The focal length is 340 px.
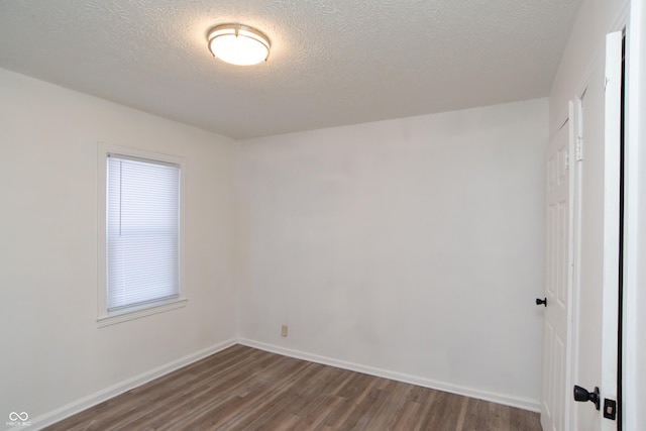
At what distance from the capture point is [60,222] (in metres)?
2.64

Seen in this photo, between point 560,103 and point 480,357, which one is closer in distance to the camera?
point 560,103

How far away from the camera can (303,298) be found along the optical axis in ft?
12.7

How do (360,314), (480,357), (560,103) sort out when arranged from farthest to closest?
(360,314), (480,357), (560,103)

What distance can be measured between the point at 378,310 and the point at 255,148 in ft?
7.93

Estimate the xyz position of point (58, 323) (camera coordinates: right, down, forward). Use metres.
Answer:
(-2.05, 0.84, 2.62)

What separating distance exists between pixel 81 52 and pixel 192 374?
2.90 meters

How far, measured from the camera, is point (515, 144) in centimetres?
288

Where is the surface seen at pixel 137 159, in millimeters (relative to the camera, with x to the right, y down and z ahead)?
(-1750, -524, 3193)

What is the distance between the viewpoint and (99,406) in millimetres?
2781

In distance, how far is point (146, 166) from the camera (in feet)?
10.8

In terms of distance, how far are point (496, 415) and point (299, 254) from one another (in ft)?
7.72

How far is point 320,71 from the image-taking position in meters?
2.32

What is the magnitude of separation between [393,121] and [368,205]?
0.87 metres

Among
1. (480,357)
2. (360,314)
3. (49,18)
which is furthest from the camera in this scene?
(360,314)

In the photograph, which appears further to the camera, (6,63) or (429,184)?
(429,184)

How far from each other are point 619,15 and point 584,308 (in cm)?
107

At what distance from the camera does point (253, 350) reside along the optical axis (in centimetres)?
407

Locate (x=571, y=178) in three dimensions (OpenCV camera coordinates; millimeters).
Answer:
(1208, -181, 1641)

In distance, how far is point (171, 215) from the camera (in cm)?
352

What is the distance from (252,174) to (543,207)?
10.2 feet

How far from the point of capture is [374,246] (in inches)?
136

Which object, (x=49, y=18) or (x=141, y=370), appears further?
(x=141, y=370)
